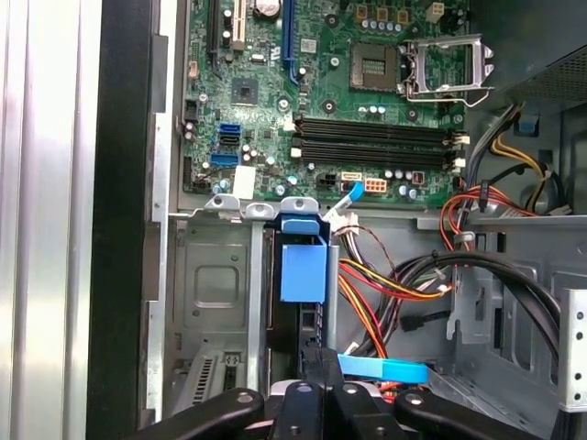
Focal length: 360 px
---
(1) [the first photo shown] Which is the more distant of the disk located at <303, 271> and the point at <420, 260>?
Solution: the point at <420, 260>
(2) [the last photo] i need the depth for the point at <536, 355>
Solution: 239 mm
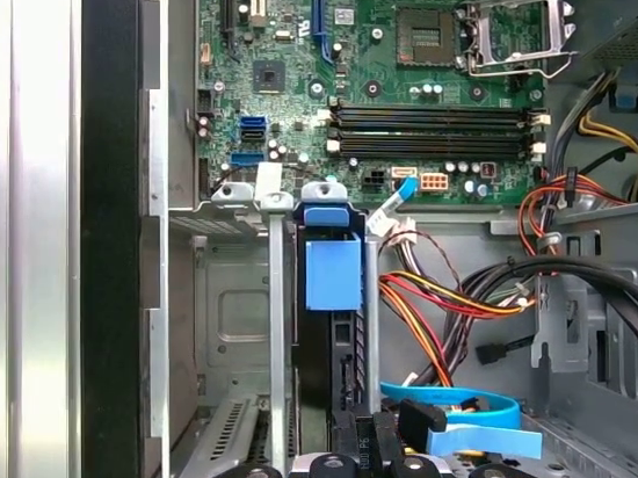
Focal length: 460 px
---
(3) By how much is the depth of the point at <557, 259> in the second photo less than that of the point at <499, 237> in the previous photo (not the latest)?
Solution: 75 mm
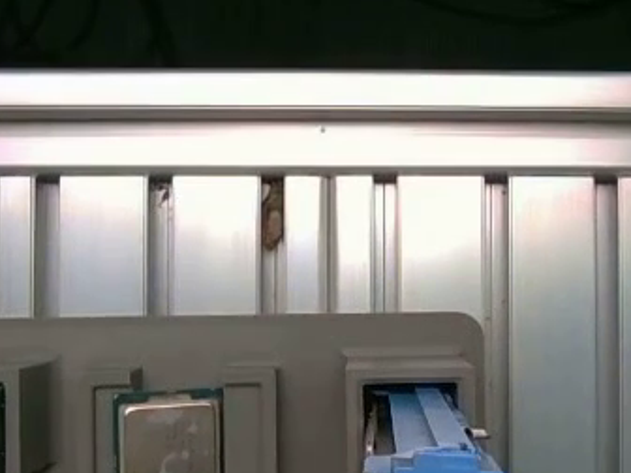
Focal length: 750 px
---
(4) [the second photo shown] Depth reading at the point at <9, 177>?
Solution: 331 mm
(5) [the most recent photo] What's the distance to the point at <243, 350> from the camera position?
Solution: 256 mm
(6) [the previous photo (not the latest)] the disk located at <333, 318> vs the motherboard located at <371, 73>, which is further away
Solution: the motherboard
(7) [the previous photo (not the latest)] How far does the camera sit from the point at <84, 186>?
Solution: 158 mm
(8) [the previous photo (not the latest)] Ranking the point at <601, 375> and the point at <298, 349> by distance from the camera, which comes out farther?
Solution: the point at <601, 375>
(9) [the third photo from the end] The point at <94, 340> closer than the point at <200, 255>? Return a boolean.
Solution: true
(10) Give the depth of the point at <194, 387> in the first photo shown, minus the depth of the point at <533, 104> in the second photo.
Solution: -88 mm
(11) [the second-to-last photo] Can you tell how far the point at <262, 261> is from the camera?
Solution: 331 mm
